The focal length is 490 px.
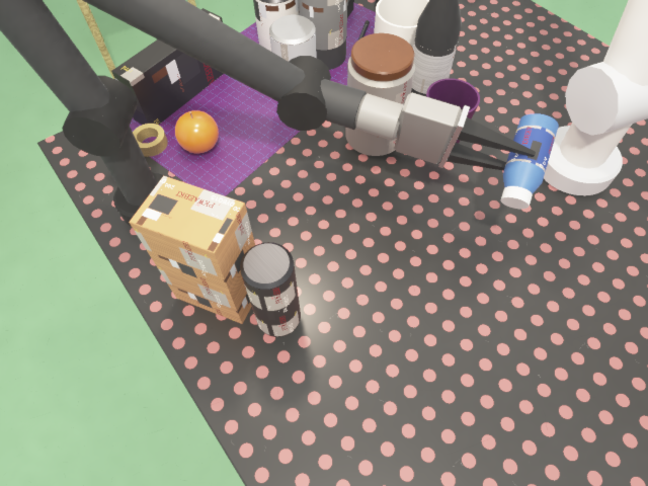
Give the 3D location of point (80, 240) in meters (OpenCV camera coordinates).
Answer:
(-0.833, -0.009, 1.670)

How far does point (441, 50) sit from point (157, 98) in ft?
1.378

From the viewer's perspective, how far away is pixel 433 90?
2.247ft

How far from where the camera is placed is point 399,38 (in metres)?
0.630

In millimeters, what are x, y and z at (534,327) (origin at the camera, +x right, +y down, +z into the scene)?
(250, 100, 580)

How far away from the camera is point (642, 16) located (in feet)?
1.643

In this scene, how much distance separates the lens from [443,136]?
0.533 metres

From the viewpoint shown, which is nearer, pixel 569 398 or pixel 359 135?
pixel 569 398

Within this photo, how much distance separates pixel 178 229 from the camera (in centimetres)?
45.8

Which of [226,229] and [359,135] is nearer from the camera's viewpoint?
[226,229]

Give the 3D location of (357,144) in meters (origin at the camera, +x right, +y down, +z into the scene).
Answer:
(0.049, -0.144, 0.710)

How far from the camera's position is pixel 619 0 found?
2.357 meters

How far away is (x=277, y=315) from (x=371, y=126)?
0.780 feet

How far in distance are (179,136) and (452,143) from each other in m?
0.381

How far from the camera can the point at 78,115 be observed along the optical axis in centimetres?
49.6

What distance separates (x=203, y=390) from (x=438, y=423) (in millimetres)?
261

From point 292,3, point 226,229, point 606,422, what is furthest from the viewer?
point 292,3

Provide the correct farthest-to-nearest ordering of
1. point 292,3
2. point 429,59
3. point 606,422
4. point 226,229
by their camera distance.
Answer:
1. point 292,3
2. point 429,59
3. point 606,422
4. point 226,229

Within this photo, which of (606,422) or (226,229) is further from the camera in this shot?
(606,422)

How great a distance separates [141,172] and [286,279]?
0.845 feet

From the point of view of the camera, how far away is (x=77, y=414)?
1.364 meters

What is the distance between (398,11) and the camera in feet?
2.568

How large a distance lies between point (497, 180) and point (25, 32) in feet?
1.917
